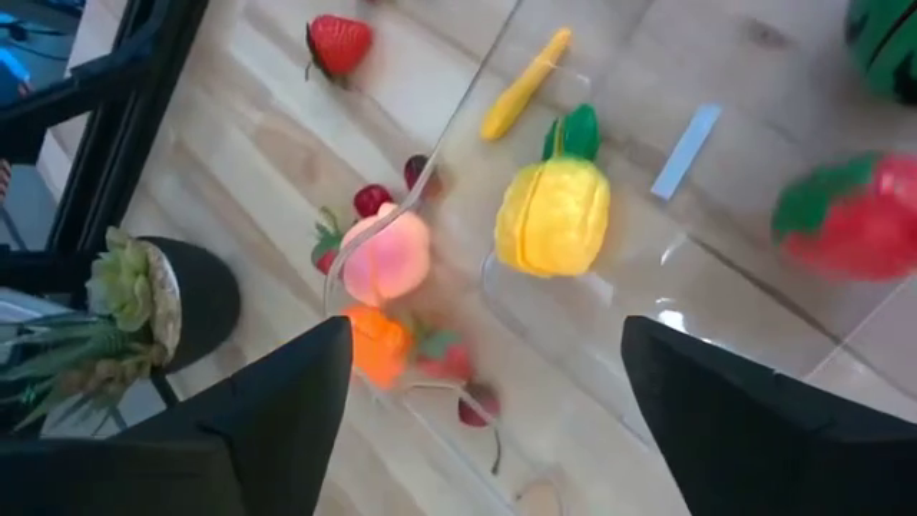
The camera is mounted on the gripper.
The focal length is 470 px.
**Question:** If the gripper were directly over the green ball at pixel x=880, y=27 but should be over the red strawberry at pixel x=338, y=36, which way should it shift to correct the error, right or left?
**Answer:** left

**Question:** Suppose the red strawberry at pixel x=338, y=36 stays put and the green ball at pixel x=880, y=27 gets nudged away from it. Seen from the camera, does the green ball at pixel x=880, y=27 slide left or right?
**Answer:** right

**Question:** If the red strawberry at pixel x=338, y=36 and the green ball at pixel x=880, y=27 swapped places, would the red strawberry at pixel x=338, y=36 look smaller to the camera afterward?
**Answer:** no

